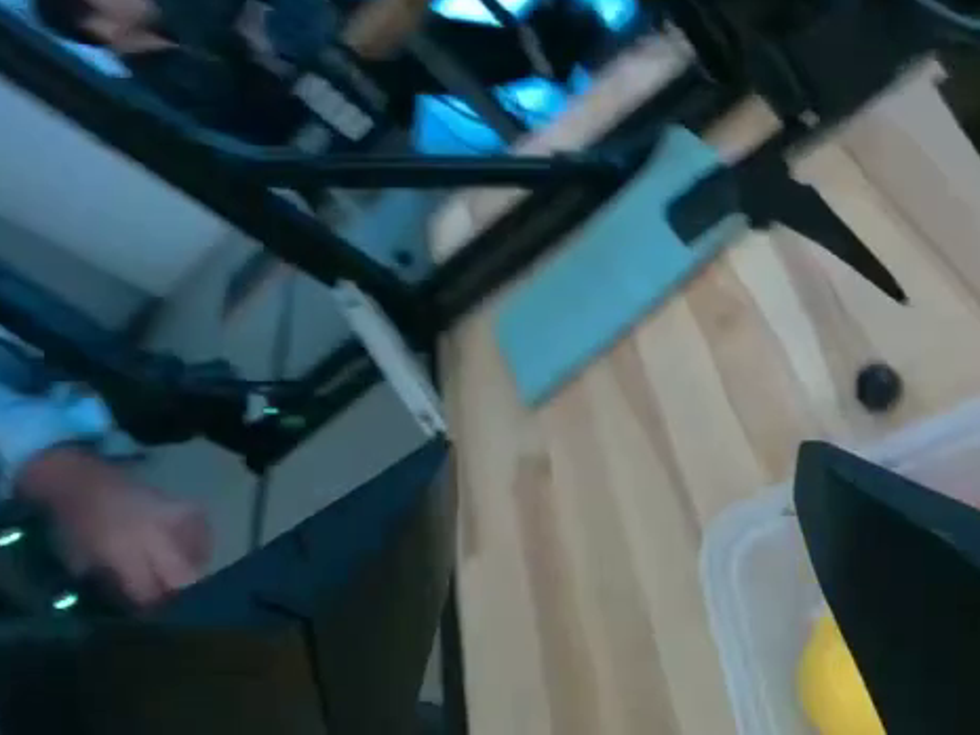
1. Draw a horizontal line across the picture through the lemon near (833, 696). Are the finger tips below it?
No.
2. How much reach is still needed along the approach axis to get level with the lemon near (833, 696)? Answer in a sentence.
Depth-wise, along the approach, the lemon near (833, 696) lies in front of the fingers by 10.7 cm.
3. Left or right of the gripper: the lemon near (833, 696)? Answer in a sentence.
With respect to the fingers, the lemon near (833, 696) is located on the right.
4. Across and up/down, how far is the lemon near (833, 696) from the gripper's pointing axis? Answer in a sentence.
To center the lemon near (833, 696) on the tool axis, the gripper moves 8.8 cm right and 16.3 cm down.
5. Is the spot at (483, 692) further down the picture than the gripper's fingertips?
Yes.
